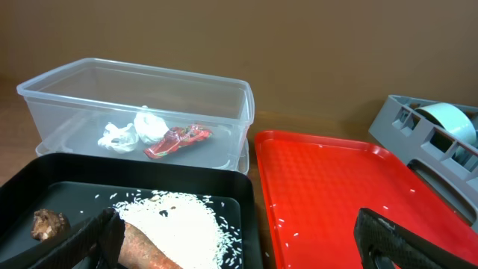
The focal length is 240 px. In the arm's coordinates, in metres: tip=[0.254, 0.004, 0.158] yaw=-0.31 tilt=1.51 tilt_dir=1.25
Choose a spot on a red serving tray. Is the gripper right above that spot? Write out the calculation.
Red serving tray: pixel (329, 175)
Going straight down, the gripper lands: below the picture
Gap right in the picture ≈ 0.187 m
Gap up in the picture ≈ 0.265 m
Picture right, in the arm's axes = (cos(yaw), sin(yaw)) = (cos(-0.31), sin(-0.31)) = (0.952, -0.305)
Picture up, in the arm's axes = (-sin(yaw), cos(yaw)) = (0.305, 0.952)
Move = gap right × picture right + gap up × picture up = 0.187 × (0.952, -0.305) + 0.265 × (0.305, 0.952) = (0.259, 0.195) m
New position = tip + move = (0.254, 0.004) + (0.259, 0.195) = (0.513, 0.199) m
Distance to move = √(0.259² + 0.195²) = 0.324 m
Lined up (within 0.02 m)? 0.324 ≥ 0.02, so no
